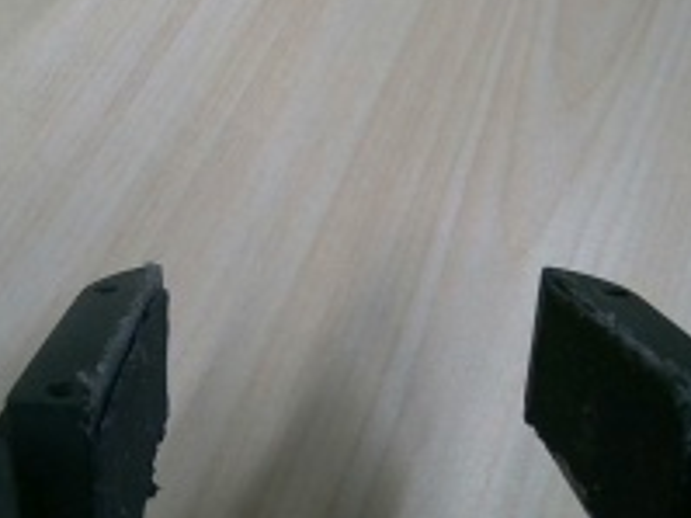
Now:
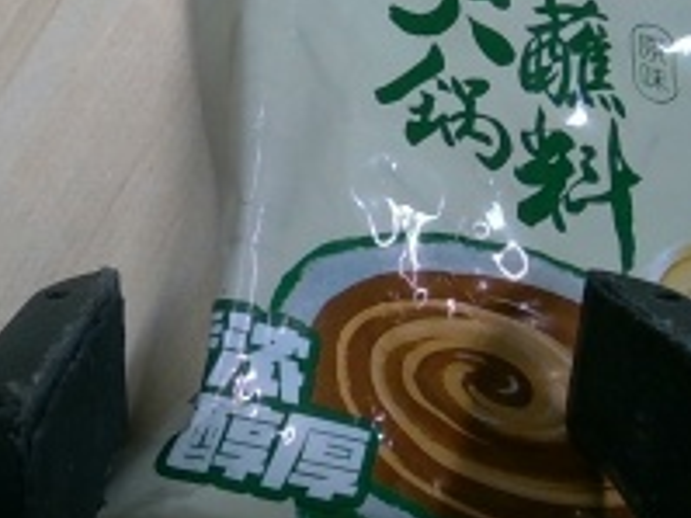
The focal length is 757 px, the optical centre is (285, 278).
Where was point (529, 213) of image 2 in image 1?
moved
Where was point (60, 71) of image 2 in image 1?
out of view
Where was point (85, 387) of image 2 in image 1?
on the gripper
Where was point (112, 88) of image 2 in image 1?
out of view
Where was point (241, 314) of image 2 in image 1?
out of view
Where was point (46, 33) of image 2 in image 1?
out of view
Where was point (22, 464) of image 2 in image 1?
on the gripper
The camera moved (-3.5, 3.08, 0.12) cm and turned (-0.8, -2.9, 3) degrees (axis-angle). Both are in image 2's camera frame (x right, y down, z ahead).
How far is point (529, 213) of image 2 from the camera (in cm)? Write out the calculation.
Match in image 1: it moved, so can't triangulate
Estimated depth ~ 11.1 cm
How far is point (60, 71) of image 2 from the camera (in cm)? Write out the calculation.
Match in image 1: out of view, so can't triangulate
Estimated depth ~ 12.8 cm
